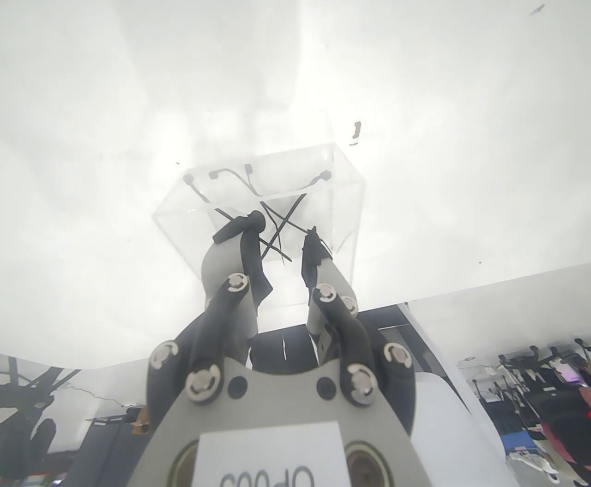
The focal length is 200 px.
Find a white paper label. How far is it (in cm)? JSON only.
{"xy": [269, 454], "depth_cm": 4.7}
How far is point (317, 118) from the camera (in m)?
0.107
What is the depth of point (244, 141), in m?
0.113
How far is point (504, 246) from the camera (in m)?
0.185
